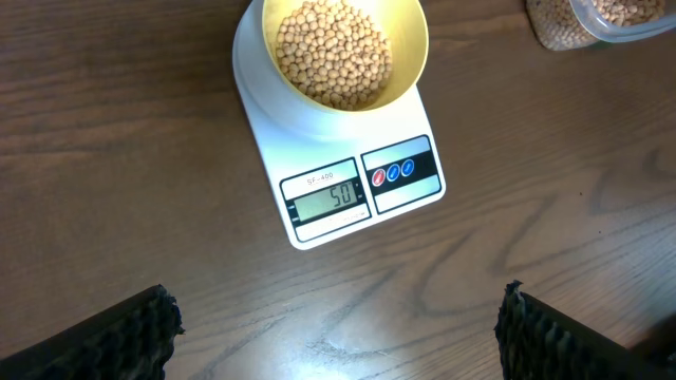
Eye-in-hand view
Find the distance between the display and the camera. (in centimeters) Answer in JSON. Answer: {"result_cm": 29.3}
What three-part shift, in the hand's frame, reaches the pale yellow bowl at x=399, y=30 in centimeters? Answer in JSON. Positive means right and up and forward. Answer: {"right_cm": 4.7, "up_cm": 6.7, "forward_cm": 22.8}
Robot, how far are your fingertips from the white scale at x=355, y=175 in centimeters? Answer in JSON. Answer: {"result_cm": 20.5}
